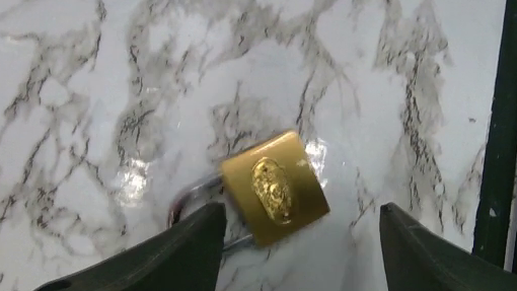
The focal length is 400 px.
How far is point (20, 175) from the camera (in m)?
0.135
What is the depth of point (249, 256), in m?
0.155
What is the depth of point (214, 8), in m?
0.168
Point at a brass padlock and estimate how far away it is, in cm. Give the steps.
Position in the image: (271, 183)
Edges: (224, 161), (265, 246)
Apparent size = √((265 - 224)² + (246 - 161)²) = 94 px
True size ≈ 3.4 cm
Depth = focal length × true size / apparent size = 400 × 3.4 / 94 = 14.5 cm
